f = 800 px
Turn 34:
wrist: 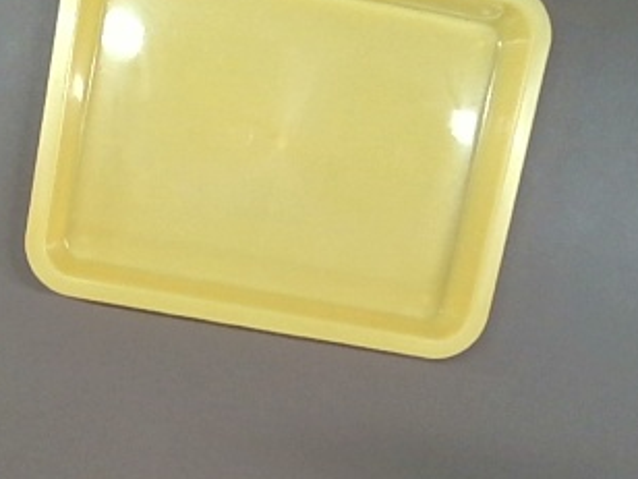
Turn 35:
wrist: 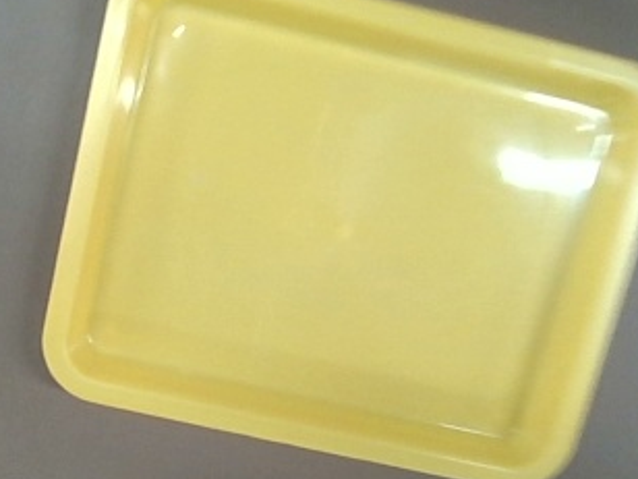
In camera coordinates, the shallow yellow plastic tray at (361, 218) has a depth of 0.506 metres.
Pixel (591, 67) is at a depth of 0.498 metres.
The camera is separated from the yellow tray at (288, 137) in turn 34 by 0.587 metres.
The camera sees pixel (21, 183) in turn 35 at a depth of 0.473 metres.
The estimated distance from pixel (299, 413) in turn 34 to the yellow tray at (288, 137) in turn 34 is 0.205 metres.
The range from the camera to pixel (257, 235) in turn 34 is 0.589 metres.
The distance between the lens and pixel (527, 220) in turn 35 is 0.522 metres.
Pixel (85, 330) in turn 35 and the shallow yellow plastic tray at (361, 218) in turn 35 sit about 0.184 metres from each other.
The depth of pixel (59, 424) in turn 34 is 0.575 metres.
